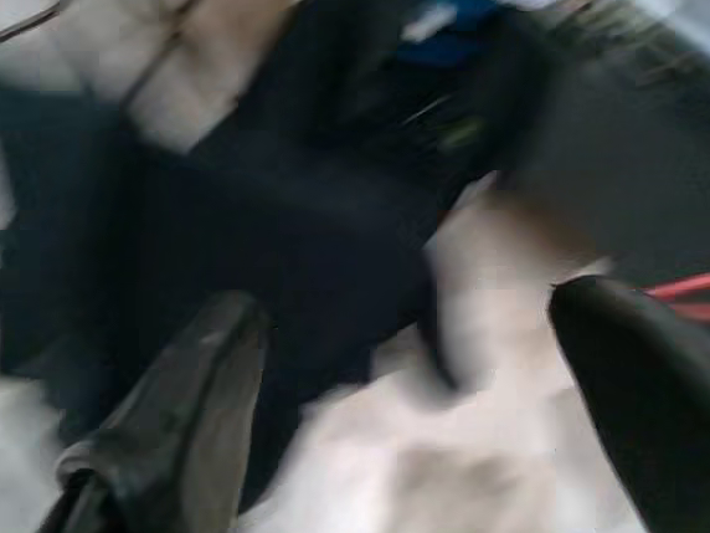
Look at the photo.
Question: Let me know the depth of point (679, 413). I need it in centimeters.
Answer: 6.8 cm

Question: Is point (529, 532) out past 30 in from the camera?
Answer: yep

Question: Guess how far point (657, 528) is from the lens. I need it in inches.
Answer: 2.9 in

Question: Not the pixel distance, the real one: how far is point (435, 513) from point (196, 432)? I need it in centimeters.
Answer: 97.5 cm

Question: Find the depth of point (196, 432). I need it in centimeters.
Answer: 6.6 cm

